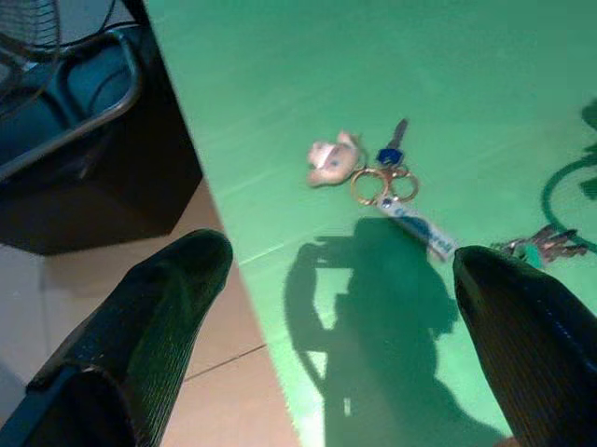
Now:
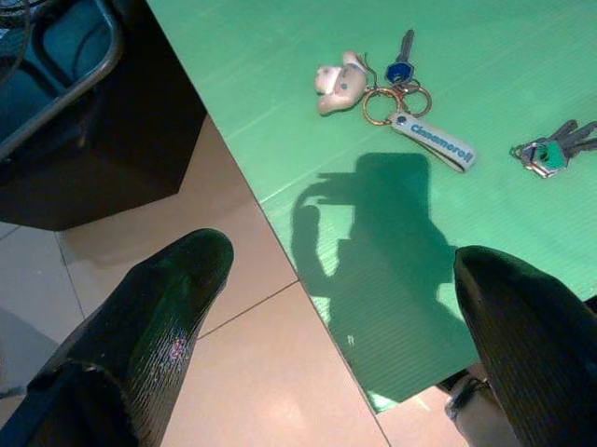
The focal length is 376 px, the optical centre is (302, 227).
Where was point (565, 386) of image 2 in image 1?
on the gripper
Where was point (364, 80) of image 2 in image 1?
[355, 159]
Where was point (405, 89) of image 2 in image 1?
[394, 173]
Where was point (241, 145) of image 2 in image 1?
[228, 205]
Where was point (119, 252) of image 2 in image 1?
[100, 286]
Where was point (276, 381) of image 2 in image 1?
out of view
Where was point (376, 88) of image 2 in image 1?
[366, 169]
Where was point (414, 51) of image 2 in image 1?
[406, 139]
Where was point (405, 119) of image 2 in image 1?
[390, 202]
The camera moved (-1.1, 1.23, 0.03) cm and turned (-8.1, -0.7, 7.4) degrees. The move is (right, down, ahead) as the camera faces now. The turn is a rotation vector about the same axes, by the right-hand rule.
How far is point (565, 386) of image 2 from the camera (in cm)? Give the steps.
Same point in image 1: it moves with the camera, so can't triangulate
Estimated depth ≈ 6.0 cm
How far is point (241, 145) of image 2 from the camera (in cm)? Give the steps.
Same point in image 1: (228, 205)
Lens distortion: small
With the camera's turn undone = (228, 205) rotated by (8.1, 0.7, -7.4) degrees = (226, 161)
Shift in y = 161 − 145 = 16 px
Pixels from centre = 161 − 227 = -66 px
Depth = (focal length × move down − pixels from centre × move ahead) / shift = (376 × 1.23 − (-66) × 0.03) / 16 = (462.48 − (-1.98)) / 16 = 464.46 / 16 = 29.0 cm
